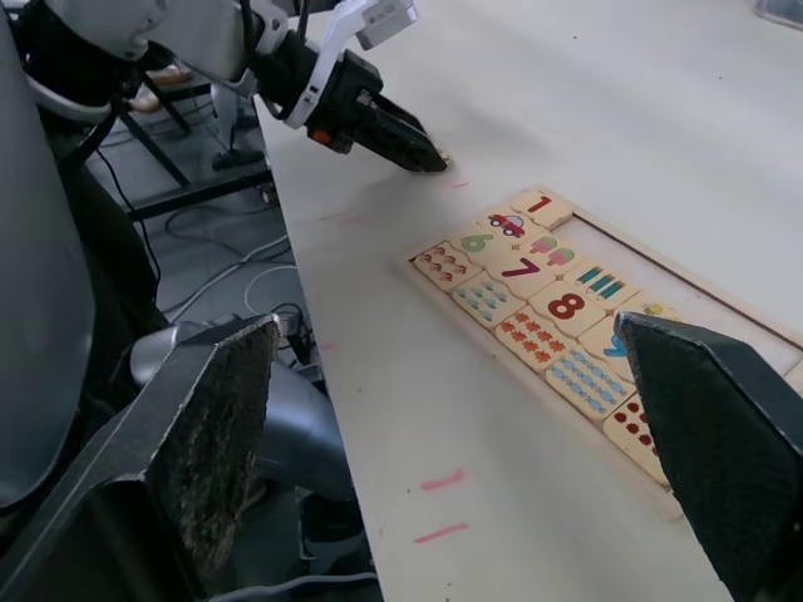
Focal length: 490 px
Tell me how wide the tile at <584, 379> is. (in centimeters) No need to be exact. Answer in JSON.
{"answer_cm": 4}
